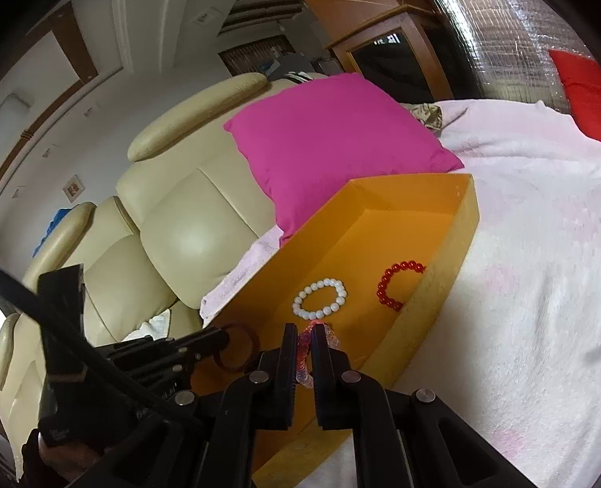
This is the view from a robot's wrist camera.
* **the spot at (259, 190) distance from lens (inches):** 20
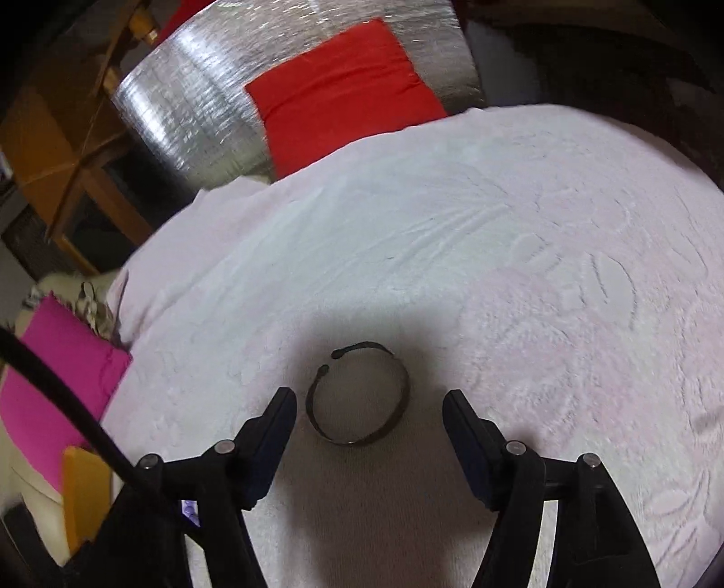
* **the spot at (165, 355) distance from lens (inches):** 12
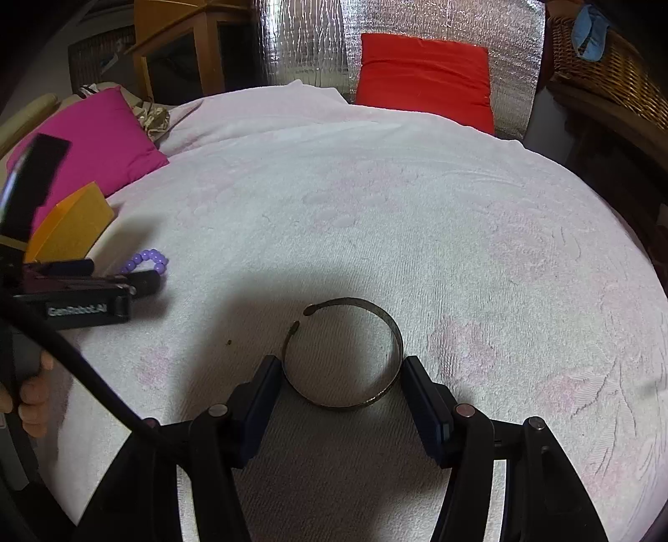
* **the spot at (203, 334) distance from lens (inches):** 5
